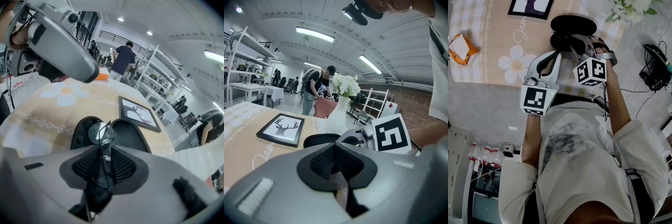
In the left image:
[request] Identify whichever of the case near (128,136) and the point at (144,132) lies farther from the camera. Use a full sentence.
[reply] Of the case near (128,136) and the point at (144,132), the more distant from the viewpoint is the point at (144,132).
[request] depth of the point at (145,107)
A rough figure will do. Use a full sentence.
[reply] The camera is separated from the point at (145,107) by 35 centimeters.
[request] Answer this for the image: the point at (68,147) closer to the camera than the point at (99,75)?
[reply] Yes
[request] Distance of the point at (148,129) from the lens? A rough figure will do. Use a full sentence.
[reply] In camera coordinates, the point at (148,129) has a depth of 24 centimeters.
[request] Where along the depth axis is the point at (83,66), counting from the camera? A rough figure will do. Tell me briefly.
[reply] The depth of the point at (83,66) is 5 centimeters.
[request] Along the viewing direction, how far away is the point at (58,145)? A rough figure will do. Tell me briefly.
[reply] The point at (58,145) sits 9 centimeters from the camera.
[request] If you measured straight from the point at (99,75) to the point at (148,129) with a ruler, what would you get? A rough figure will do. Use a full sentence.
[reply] The point at (148,129) lies at a distance from the point at (99,75) of about 41 centimeters.
